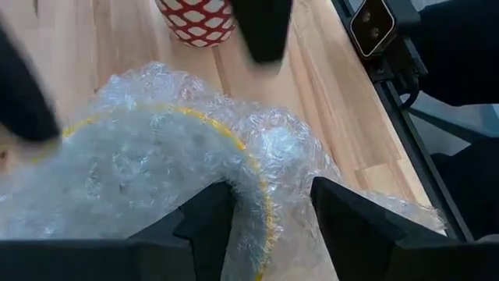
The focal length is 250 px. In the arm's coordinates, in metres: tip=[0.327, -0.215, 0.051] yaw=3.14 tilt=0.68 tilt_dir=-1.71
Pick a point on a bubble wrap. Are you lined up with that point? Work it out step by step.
Bubble wrap: at (164, 139)
Where the gripper would land if lowered vertically: (256, 201)
Error right in the picture ≈ -0.051 m
Error up in the picture ≈ 0.025 m
Picture right, in the arm's axes = (cos(yaw), sin(yaw)) = (cos(3.14), sin(3.14)) = (-1.000, 0.002)
Picture up, in the arm's axes = (-sin(yaw), cos(yaw)) = (-0.002, -1.000)
Move = error right · picture right + error up · picture up = -0.051 · (-1.000, 0.002) + 0.025 · (-0.002, -1.000) = (0.051, -0.025) m
Target = tip + move = (0.327, -0.215) + (0.051, -0.025) = (0.378, -0.240) m
Length of the move = √(0.051² + (-0.025)²) = 0.057 m
Lined up (within 0.02 m)? 0.057 ≥ 0.02, so no
